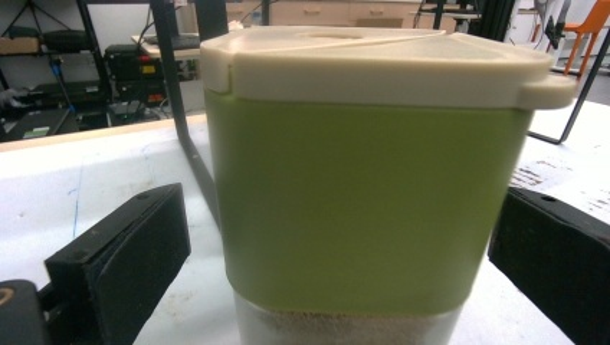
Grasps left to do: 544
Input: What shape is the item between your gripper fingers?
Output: It is boxy with rounded corners, narrowing towards the bottom.
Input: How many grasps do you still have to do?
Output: I still have 544 grasps to do.
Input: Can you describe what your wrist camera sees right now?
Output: A green container with a cream lid and a clear lower part stands between my two black gripper fingers on a white surface. Behind it are dark equipment on the left, pale drawers at the back and something orange on the right. It looks like a workshop or lab.
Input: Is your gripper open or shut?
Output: Open
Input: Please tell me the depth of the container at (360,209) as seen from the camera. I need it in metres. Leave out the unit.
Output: 0.06
